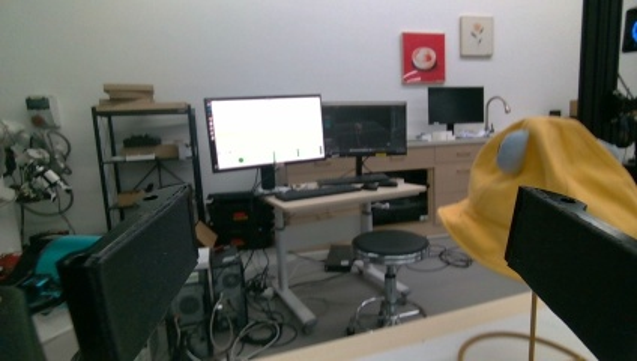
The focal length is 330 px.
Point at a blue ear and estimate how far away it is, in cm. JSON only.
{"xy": [511, 151], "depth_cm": 31.2}
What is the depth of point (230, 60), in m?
2.910
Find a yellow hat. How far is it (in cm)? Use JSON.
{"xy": [570, 167], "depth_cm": 29.6}
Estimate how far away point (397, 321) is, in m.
1.428
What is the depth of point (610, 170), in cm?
28.8
